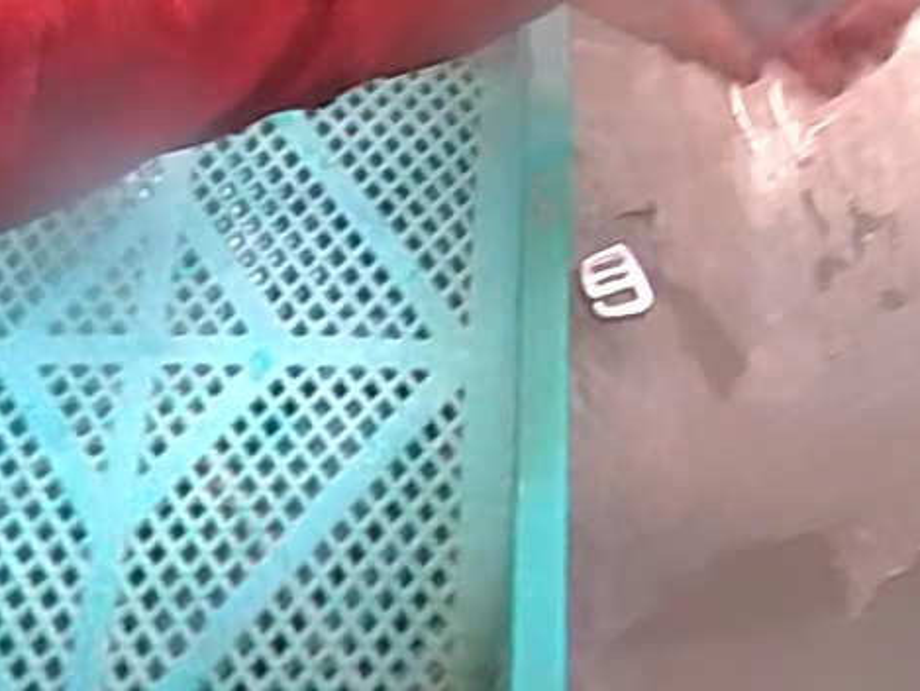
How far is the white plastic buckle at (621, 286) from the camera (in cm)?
53.3
